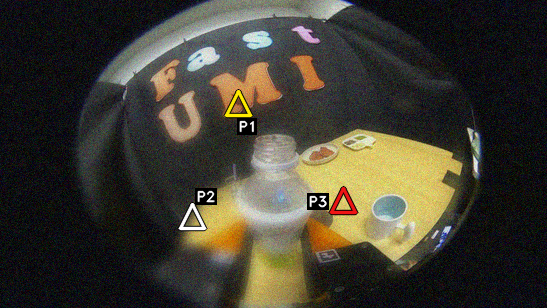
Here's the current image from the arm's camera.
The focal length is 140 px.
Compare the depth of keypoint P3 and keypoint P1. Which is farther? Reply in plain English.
That's keypoint P1.

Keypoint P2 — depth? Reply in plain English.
84.5cm.

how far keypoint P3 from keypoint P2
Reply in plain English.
Roughly 103.1cm.

